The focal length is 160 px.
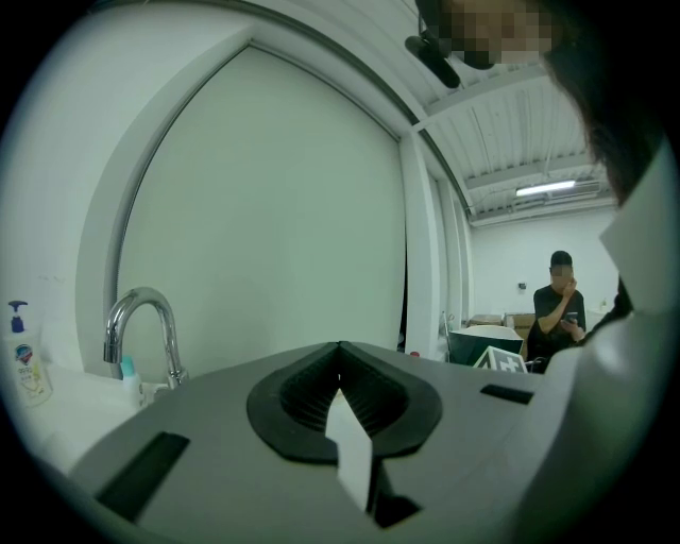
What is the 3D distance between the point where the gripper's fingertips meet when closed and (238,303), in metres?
0.488

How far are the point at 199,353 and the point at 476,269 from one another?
476.3 centimetres

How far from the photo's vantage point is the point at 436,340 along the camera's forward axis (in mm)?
1117

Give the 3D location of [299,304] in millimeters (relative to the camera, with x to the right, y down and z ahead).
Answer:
(-159, 139, 613)

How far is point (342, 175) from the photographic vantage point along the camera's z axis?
811 millimetres

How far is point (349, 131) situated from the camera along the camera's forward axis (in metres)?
0.877

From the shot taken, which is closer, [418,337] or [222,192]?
[222,192]

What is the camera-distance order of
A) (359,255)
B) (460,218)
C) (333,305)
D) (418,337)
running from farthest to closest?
(460,218) > (418,337) > (359,255) > (333,305)

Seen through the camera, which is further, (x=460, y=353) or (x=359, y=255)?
(x=460, y=353)

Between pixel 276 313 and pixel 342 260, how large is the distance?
39.3cm

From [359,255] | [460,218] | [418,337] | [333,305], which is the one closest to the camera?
[333,305]

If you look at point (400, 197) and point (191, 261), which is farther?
point (400, 197)

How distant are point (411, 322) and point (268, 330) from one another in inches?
41.03

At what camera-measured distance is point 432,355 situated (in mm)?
1085

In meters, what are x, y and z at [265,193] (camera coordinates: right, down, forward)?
(-0.276, -0.281, 0.533)

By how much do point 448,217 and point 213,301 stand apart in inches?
97.09

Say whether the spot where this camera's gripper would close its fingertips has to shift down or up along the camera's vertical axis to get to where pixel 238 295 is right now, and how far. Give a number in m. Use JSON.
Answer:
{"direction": "down", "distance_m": 0.033}

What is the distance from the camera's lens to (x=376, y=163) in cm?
105.2

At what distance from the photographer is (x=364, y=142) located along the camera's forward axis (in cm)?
98.0

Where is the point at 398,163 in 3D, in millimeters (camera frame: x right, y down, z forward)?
(560, -1001, 1296)

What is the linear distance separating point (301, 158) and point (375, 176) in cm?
59.3

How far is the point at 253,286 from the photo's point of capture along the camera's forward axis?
0.499m

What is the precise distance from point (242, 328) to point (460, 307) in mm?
2187

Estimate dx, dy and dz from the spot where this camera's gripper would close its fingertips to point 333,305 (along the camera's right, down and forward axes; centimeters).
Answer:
(-3.7, 11.4, 61.8)

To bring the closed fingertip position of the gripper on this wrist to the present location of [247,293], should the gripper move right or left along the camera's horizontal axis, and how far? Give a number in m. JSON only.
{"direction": "left", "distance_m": 0.312}

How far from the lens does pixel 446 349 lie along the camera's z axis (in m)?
1.324

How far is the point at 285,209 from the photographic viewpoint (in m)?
0.588
